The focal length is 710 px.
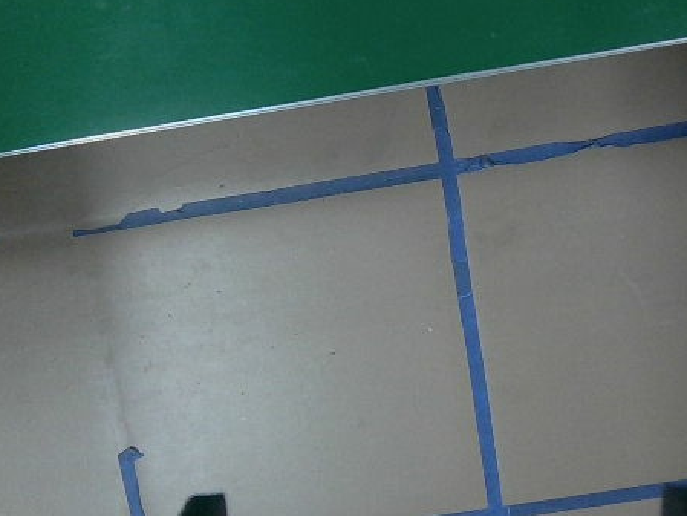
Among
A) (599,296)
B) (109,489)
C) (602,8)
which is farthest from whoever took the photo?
(109,489)

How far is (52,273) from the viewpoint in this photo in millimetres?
490

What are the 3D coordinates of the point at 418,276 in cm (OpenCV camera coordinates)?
(5.0, 1.2, 47.2)

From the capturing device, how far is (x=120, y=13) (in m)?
0.389

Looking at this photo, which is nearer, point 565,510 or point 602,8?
point 602,8

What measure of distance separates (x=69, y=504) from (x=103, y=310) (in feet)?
0.471

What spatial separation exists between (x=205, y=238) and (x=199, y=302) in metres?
0.044

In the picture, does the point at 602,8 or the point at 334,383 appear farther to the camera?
the point at 334,383

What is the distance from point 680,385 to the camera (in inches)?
18.50

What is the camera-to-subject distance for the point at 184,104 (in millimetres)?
392

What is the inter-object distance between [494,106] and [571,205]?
83 mm

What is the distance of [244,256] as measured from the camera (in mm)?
479

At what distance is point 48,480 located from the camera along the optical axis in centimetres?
51.3

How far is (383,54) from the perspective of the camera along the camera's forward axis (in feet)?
1.245

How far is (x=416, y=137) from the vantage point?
459mm

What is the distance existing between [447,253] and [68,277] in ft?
0.839

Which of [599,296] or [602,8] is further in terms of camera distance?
[599,296]

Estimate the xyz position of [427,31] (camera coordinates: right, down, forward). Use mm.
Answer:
(45, -122, 376)

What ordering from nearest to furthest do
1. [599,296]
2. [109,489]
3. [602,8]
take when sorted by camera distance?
[602,8] → [599,296] → [109,489]

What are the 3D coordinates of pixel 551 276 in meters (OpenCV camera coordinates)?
(0.139, 0.012, 0.466)

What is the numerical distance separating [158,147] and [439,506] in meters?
0.311

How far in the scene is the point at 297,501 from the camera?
0.502 meters

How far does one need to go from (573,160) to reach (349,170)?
0.481 feet
